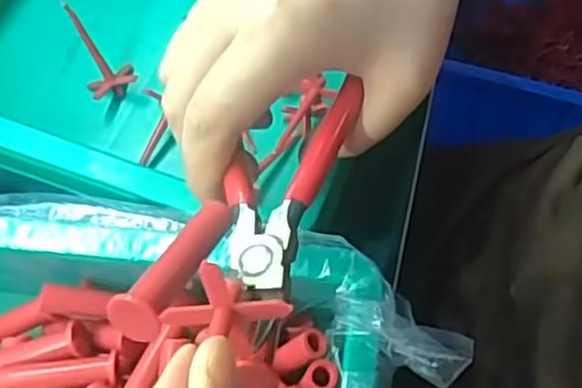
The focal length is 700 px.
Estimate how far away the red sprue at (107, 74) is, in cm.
40.5
